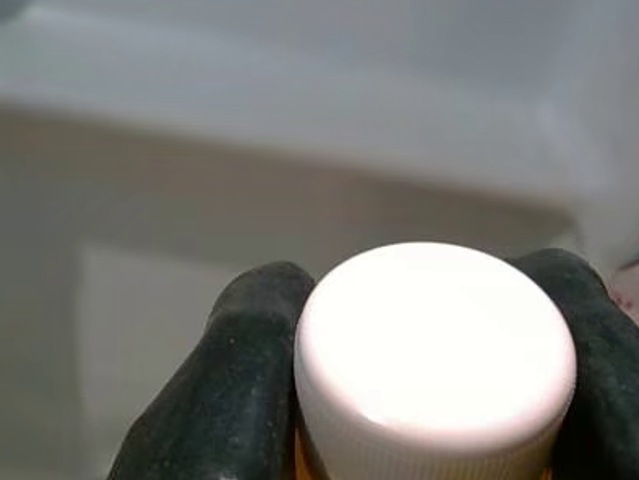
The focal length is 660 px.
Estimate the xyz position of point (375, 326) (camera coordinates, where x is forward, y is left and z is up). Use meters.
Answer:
(0.067, -0.006, -0.009)

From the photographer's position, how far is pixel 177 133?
25.1cm

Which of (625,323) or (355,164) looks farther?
(355,164)

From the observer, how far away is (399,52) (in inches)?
11.11

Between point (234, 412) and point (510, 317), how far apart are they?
3.0cm

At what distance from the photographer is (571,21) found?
0.858 feet

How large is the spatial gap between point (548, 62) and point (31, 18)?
8.68 inches

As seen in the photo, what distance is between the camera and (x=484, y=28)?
27.3 centimetres

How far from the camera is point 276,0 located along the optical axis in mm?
277

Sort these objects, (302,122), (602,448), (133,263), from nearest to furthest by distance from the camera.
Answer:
(602,448), (302,122), (133,263)

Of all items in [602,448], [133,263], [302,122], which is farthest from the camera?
[133,263]

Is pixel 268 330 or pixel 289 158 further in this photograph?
pixel 289 158

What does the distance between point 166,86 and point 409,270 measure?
0.207m

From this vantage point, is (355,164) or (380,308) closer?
(380,308)

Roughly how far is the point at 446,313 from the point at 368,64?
0.232 m

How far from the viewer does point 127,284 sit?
1.208 feet

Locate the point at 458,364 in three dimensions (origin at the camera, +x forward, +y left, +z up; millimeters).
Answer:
(63, -13, -12)

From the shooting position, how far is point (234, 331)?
71mm

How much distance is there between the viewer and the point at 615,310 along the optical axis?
74 millimetres

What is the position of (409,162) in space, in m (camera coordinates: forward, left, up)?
(0.252, -0.035, 0.030)

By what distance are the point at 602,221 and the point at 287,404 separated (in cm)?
22.4

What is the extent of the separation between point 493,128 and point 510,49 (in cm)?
3.5

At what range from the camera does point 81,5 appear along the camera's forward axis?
0.937 feet
